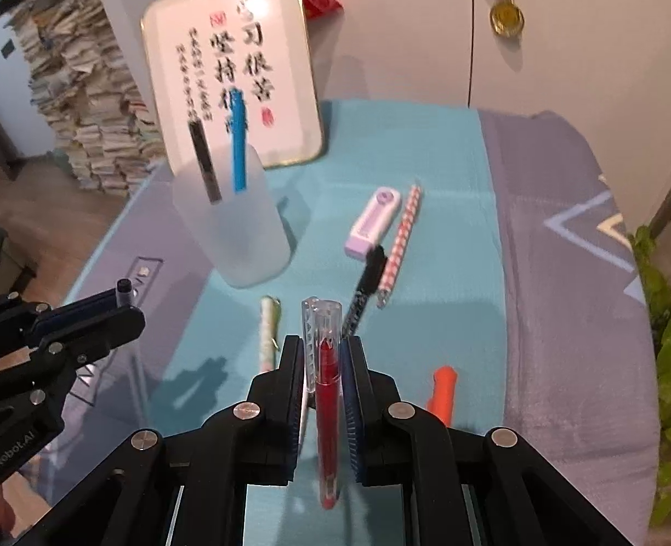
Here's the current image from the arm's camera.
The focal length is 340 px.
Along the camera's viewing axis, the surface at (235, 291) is 27.6 centimeters out.
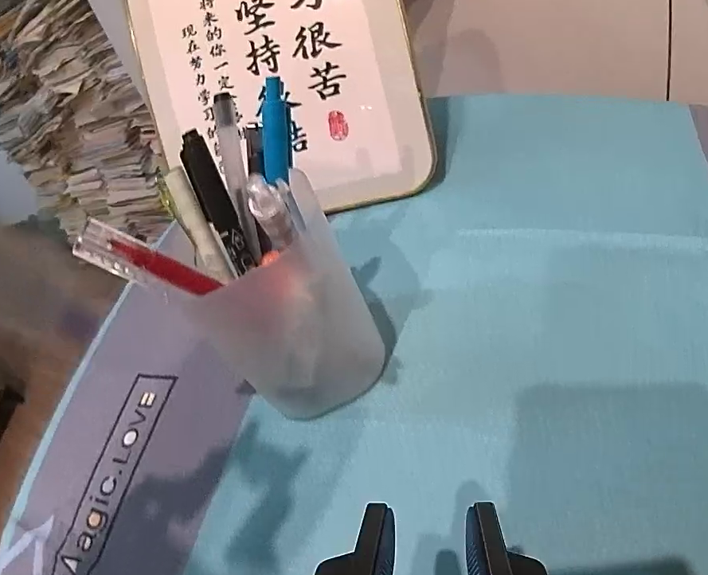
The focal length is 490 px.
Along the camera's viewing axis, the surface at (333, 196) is 33.1 centimeters out.
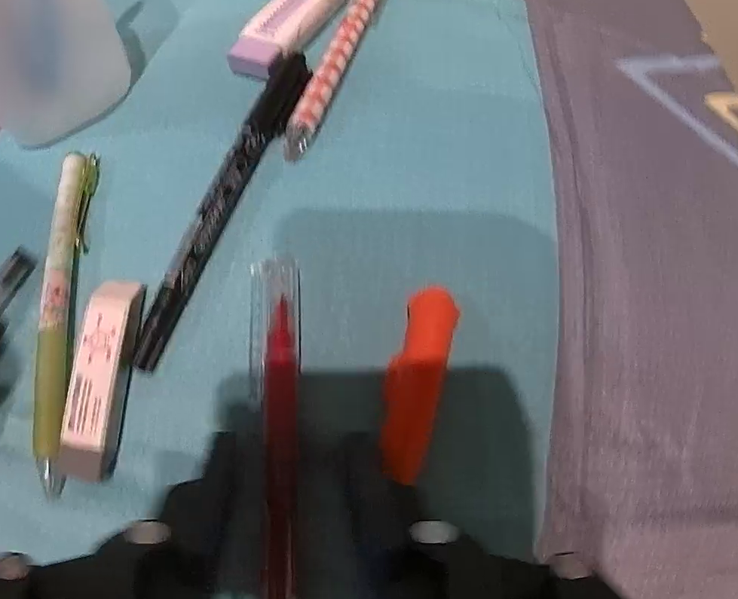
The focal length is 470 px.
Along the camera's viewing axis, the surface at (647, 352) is 14.2 centimeters out.
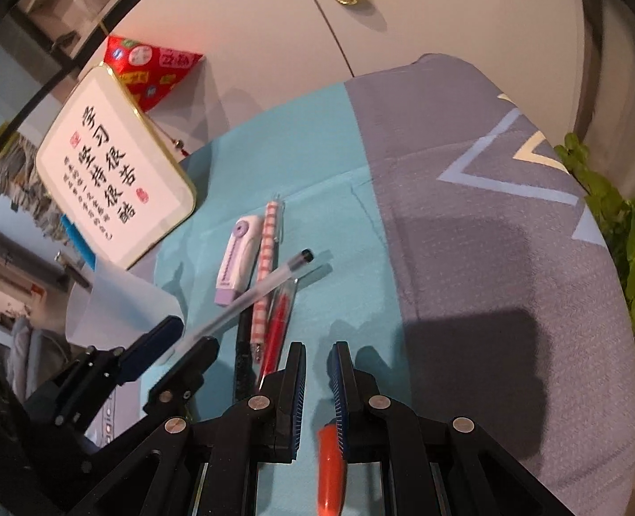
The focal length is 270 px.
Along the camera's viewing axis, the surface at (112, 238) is 28.6 centimeters out.
